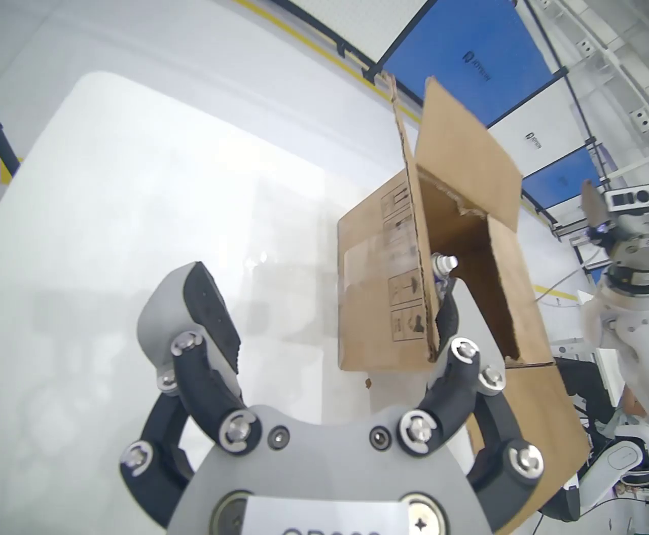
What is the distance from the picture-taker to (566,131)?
8.263ft

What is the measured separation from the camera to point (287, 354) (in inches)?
11.68

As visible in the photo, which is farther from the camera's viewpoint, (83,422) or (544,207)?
(544,207)

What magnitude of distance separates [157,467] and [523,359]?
39.3 centimetres

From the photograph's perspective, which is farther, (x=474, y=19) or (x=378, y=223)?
(x=474, y=19)

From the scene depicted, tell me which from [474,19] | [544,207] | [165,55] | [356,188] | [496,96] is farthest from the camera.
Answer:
[544,207]

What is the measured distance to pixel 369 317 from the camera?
0.294 meters

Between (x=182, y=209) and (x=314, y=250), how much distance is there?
0.181 meters

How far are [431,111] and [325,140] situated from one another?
1.324m

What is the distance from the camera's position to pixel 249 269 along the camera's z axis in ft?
0.996

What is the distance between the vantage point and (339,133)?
156.7 cm

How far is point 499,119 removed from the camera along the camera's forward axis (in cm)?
245.1

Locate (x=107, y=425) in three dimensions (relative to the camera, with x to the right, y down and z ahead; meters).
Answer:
(-0.190, 0.134, 0.190)

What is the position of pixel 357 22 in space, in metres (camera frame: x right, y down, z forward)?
(0.194, -1.812, 1.680)

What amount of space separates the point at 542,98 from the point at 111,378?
3.512 meters

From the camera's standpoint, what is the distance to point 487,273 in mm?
455

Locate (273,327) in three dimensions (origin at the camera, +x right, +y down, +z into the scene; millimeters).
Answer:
(-70, 74, 299)

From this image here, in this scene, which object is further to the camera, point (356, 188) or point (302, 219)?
point (356, 188)

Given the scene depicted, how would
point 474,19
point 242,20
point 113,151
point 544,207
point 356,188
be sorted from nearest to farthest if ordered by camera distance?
point 113,151 < point 356,188 < point 242,20 < point 474,19 < point 544,207

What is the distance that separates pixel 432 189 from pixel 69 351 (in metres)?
0.427

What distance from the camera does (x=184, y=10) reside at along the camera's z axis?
3.744ft

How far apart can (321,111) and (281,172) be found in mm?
1430

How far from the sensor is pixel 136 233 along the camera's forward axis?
247mm
